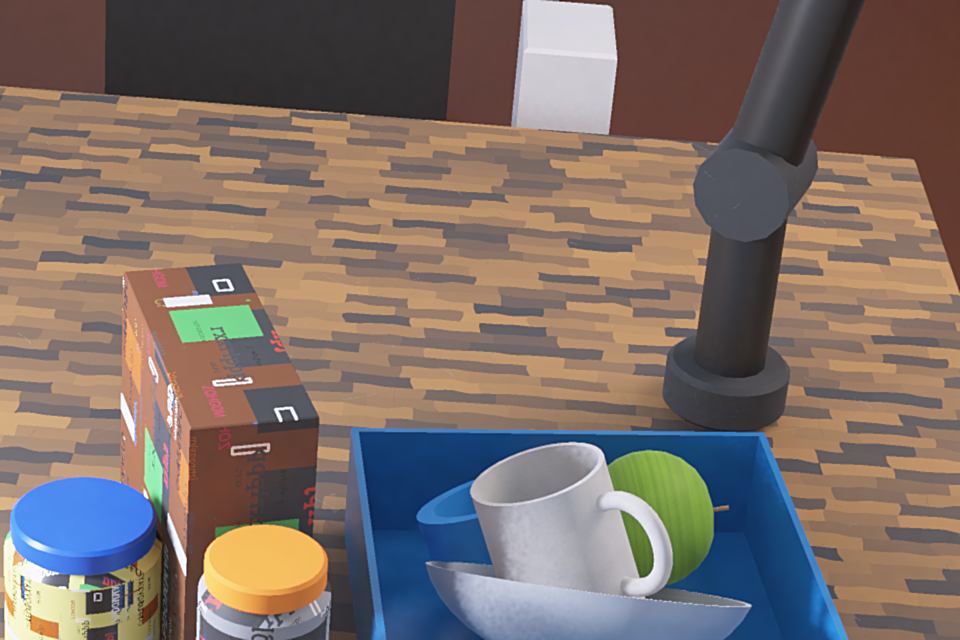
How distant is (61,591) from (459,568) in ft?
0.872

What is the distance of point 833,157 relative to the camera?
2130 millimetres

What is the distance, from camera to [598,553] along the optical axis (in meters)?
1.363

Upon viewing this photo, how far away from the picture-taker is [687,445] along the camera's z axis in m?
1.554

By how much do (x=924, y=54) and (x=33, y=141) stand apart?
8.485 ft

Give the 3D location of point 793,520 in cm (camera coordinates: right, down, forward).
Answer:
(18.6, 11.9, 147.3)

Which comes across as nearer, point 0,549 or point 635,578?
point 635,578

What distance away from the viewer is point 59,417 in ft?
5.421

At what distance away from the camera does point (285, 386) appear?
4.283 feet

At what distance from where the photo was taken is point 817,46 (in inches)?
62.12

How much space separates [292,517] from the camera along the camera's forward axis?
130.7 cm

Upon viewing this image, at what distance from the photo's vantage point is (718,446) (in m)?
1.557

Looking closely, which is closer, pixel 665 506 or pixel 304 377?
pixel 665 506

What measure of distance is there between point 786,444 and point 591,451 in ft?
1.110

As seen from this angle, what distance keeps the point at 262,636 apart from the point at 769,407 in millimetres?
566

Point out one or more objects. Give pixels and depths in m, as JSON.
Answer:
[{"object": "box", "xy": [210, 421], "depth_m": 1.268}]

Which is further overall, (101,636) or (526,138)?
(526,138)

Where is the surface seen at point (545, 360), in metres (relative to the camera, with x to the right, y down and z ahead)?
(0.047, 0.029, 1.774)
